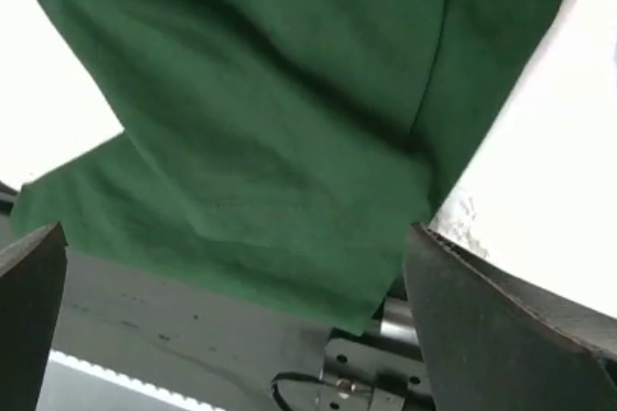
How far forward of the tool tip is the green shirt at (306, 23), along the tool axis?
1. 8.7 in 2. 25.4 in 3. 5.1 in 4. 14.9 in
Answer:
3
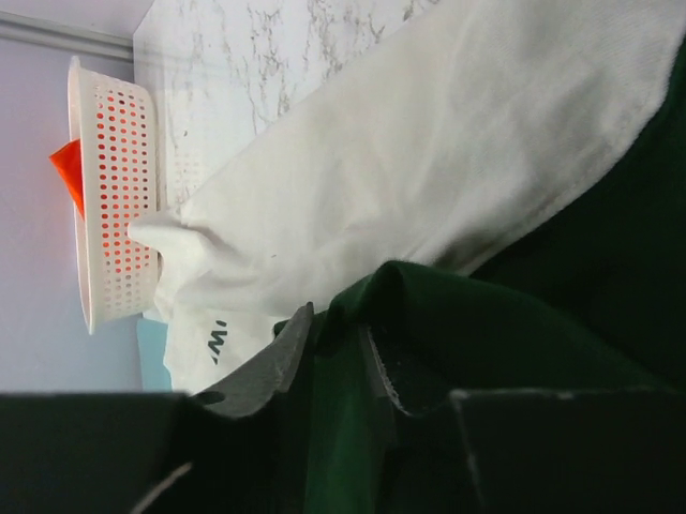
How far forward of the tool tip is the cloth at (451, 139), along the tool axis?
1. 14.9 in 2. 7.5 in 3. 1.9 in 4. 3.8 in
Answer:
3
